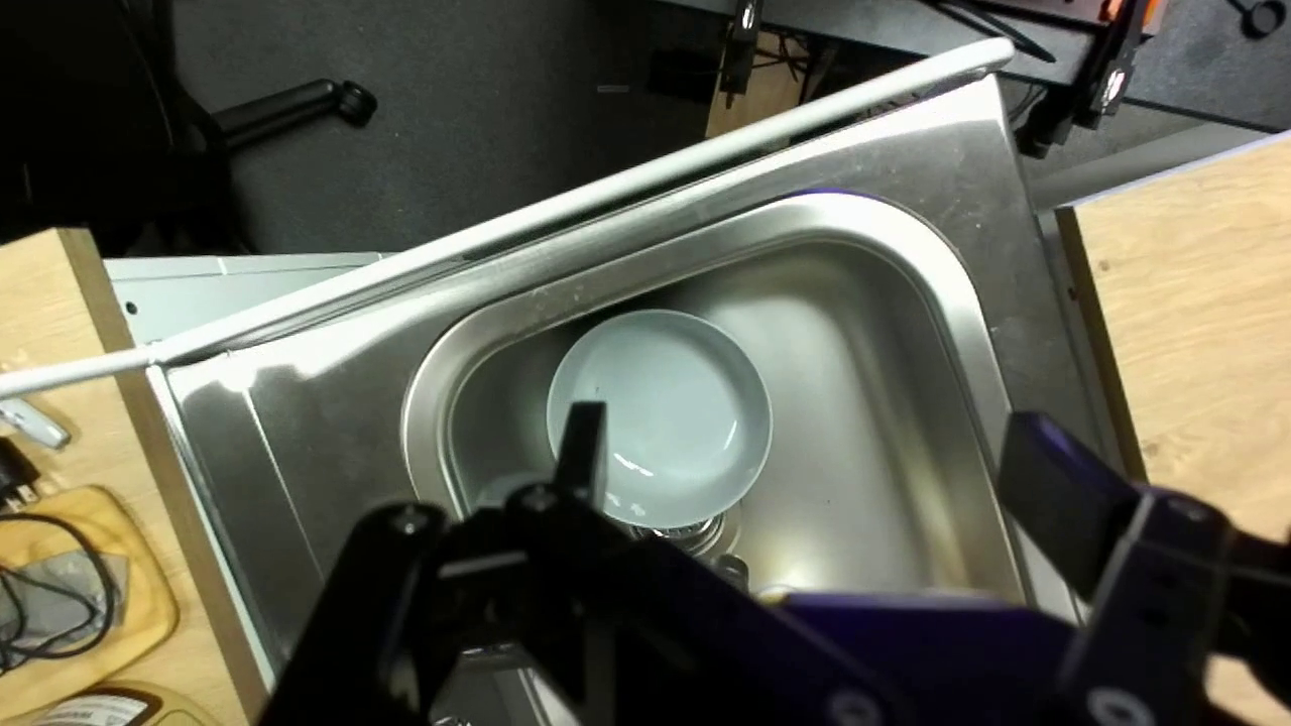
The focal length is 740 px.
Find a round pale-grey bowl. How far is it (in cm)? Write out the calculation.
Position in the image: (672, 403)
Opposite edges: (590, 331), (735, 504)
Apparent span = √((735 - 590)² + (504 - 331)²) = 226 px
Real span ≈ 18.3 cm
Depth = focal length · real span / apparent span = 740 · 18.3 / 226 = 59.9 cm
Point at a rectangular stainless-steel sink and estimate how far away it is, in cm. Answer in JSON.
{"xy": [868, 434], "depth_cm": 63.3}
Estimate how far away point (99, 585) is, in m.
0.530
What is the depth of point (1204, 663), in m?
0.078
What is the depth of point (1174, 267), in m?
0.443
